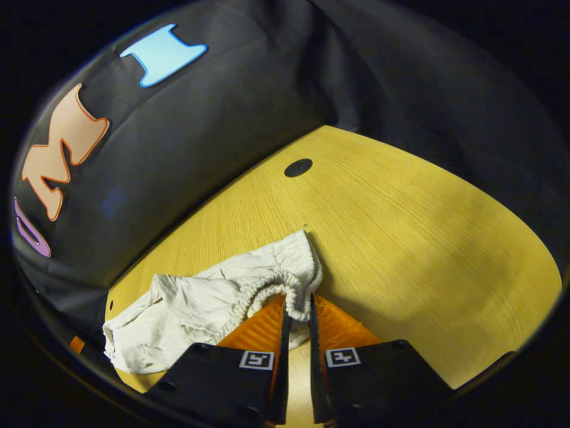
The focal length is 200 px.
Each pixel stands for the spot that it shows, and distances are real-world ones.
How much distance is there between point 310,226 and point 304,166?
148 mm

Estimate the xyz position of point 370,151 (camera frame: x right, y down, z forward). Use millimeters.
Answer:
(130, -110, 257)

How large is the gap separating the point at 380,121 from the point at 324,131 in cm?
17.4

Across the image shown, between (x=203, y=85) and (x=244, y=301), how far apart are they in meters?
0.427

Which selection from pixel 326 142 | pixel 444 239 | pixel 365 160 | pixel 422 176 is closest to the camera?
pixel 444 239

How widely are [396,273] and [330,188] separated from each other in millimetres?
152

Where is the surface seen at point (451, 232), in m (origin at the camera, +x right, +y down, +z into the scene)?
(0.148, 0.018, 0.120)

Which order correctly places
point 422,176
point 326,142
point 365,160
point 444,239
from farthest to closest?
point 326,142 > point 365,160 > point 422,176 > point 444,239

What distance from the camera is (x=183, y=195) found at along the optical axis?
0.408 metres

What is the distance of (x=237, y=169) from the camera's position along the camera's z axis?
424mm

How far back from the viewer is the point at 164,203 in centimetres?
40.0

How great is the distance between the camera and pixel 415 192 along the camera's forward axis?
6.67 inches

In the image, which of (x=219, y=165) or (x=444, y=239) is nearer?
(x=444, y=239)

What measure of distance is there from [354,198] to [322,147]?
0.175 m

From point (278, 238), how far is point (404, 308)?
0.164 meters

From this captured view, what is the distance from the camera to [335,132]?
0.355m

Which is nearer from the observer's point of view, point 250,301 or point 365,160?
point 250,301

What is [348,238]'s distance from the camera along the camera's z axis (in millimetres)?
180

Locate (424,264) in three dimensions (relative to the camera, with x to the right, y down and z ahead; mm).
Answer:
(114, 47, 120)

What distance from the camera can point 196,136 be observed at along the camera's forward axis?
0.336 metres

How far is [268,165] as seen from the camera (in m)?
0.394

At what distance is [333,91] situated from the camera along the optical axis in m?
0.359

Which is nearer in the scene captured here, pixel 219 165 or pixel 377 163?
pixel 377 163
